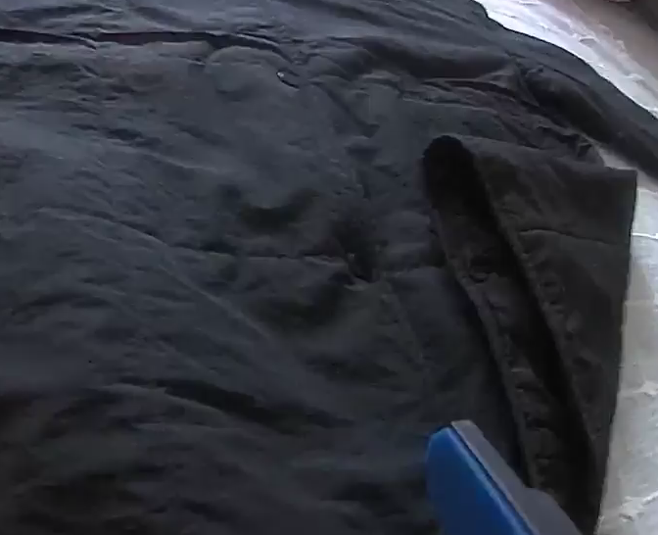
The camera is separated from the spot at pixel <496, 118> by 49.9 centimetres.
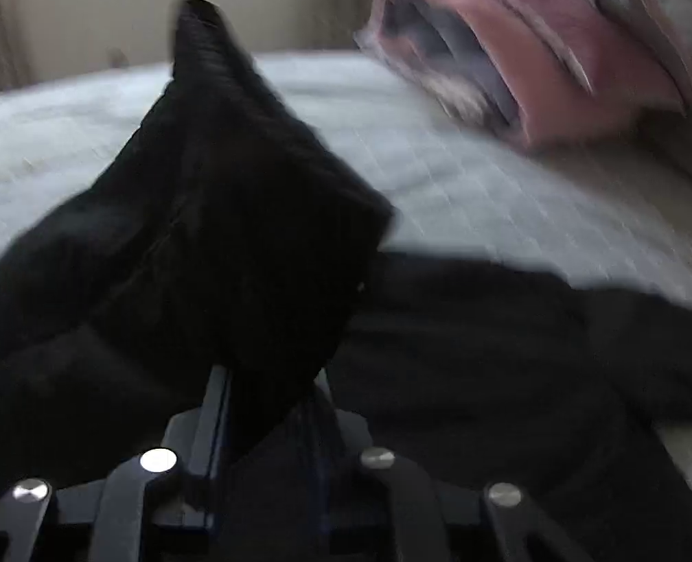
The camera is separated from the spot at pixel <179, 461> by 7.4 centimetres.
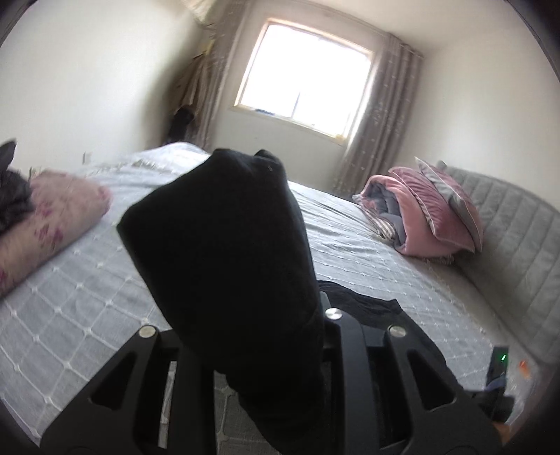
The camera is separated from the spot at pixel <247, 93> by 201.5 centimetres.
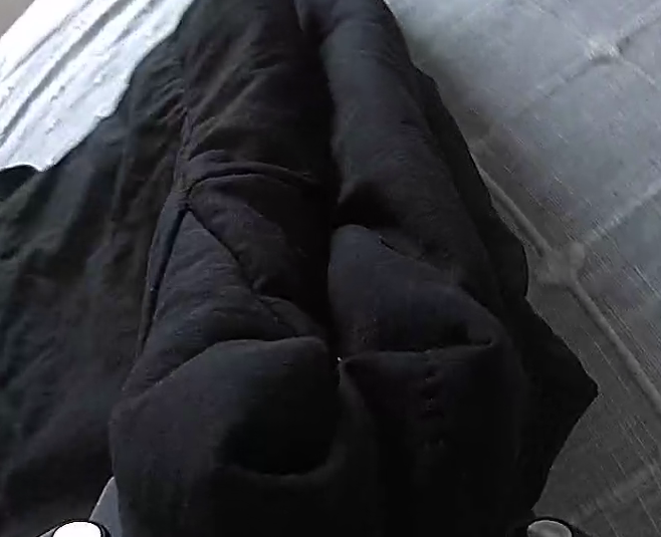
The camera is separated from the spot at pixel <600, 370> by 16.4 centimetres.
